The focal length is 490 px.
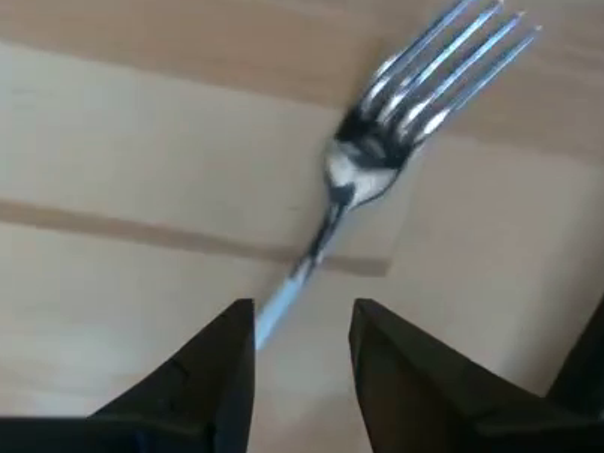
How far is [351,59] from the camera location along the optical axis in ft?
0.380

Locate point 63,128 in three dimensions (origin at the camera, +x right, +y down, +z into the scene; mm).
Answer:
(-58, -24, 114)

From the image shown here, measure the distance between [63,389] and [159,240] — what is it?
0.065m

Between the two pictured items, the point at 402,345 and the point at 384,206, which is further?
the point at 384,206

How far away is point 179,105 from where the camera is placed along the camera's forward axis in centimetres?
11.5

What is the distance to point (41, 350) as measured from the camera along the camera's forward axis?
0.465ft

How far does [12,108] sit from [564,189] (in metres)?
0.142

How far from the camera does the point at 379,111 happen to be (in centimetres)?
12.1

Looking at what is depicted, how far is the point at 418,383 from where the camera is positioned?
2.81 inches

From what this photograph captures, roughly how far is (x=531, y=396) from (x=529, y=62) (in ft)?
0.278

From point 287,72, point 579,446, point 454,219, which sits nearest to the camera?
point 579,446

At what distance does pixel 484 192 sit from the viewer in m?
0.135

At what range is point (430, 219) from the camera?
13.7cm

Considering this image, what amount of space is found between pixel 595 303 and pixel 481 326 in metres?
0.035

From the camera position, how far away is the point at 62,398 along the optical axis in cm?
15.1

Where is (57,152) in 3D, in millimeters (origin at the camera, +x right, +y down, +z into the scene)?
(-61, -18, 116)

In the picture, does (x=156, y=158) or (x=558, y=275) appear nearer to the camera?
(x=156, y=158)

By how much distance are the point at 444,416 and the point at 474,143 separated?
0.082 metres

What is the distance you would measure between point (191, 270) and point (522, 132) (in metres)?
0.094

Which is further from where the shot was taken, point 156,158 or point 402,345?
point 156,158

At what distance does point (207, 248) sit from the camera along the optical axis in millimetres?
133

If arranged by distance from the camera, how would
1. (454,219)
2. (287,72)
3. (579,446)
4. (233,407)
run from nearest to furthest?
(579,446), (233,407), (287,72), (454,219)

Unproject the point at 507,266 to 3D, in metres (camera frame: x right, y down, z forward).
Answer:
(0.059, 0.012, 0.146)
